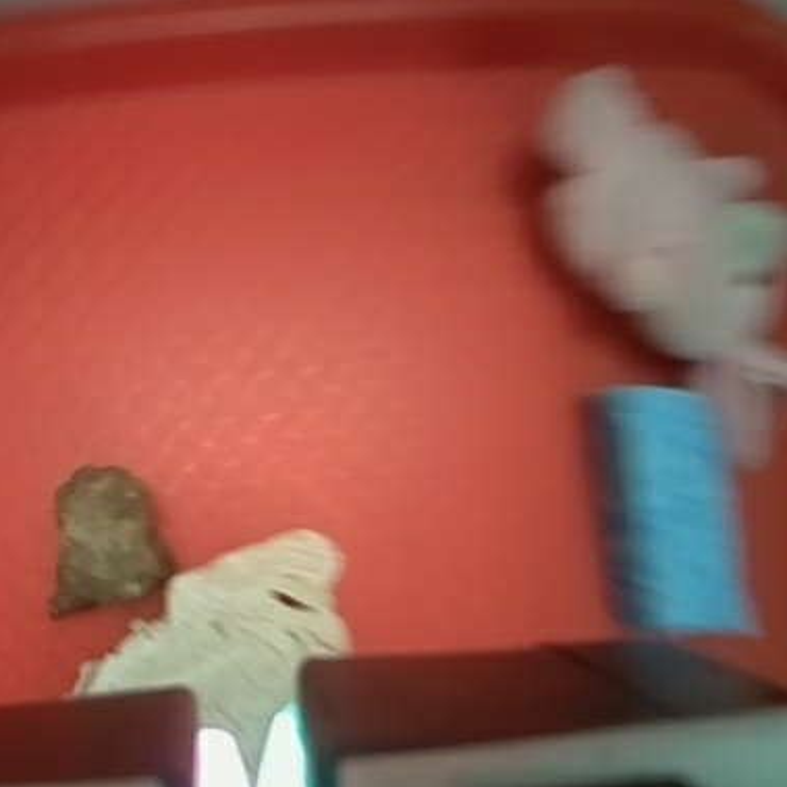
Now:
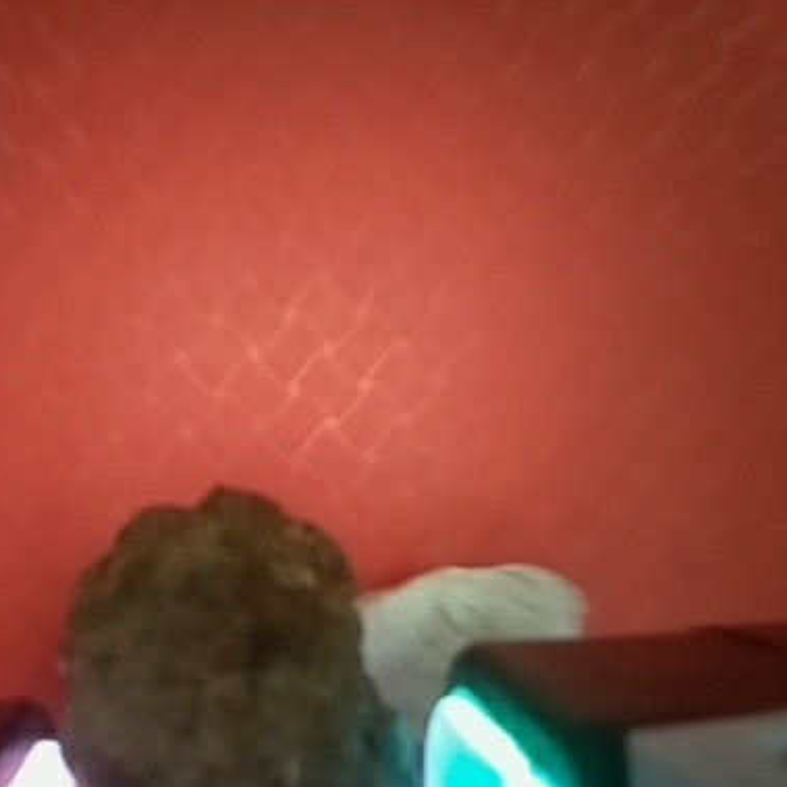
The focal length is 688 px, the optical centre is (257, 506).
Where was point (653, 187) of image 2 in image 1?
[385, 314]
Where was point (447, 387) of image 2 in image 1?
[264, 438]
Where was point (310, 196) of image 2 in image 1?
[178, 328]
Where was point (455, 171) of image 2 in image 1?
[264, 310]
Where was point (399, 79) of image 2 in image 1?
[230, 257]
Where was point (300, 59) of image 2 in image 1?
[170, 247]
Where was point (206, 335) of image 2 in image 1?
[119, 411]
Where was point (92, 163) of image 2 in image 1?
[49, 310]
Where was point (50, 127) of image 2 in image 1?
[23, 289]
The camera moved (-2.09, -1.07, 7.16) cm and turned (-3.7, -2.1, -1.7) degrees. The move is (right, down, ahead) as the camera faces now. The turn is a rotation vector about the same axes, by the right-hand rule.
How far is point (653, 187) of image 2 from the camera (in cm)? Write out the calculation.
In image 1: (385, 314)
Lens distortion: too large to triangulate
Estimated depth ≈ 10.5 cm
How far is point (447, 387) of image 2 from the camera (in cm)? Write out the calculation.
In image 1: (264, 438)
Lens distortion: small
Corrected for the turn = (264, 438) rotated by (3.7, 2.1, 1.7) degrees = (292, 393)
Parallax in x = 292 - 447 = -155 px
Pixels from centre = 292 - 257 = 35 px
Depth = (focal length × move right - pixels from centre × move ahead) / parallax = (688 × (-2.09) - 35 × 7.16) / (-155) = (-1437.92 - 250.6) / (-155) = -1688.52 / (-155) = 10.9 cm
